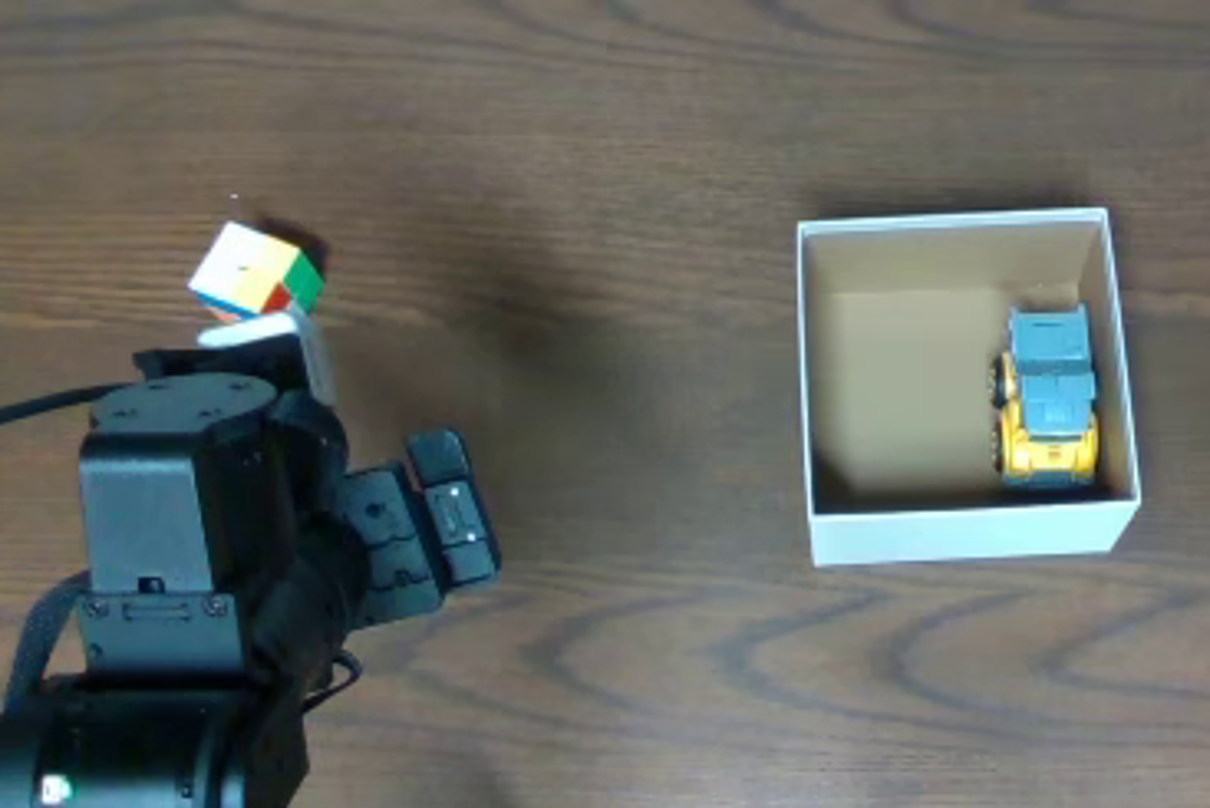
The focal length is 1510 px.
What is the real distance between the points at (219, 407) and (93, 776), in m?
0.119
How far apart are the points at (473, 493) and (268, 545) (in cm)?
12.6
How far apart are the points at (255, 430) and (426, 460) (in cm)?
13.5
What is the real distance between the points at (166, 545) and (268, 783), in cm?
7.9
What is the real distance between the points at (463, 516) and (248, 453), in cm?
14.3
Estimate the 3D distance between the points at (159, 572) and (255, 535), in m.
0.033
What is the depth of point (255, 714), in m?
0.457
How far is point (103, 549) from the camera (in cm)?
45.9
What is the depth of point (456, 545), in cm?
61.8
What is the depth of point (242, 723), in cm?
44.9
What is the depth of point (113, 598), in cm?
46.5
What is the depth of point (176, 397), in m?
0.490
